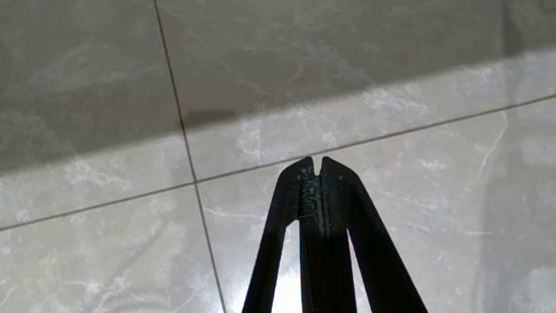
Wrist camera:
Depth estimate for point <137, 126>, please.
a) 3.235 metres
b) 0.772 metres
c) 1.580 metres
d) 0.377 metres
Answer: b
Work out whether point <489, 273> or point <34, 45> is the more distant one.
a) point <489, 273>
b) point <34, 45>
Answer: b
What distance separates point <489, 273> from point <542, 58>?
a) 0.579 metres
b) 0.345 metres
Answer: b
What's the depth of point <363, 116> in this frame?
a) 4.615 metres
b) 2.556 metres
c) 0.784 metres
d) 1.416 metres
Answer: c
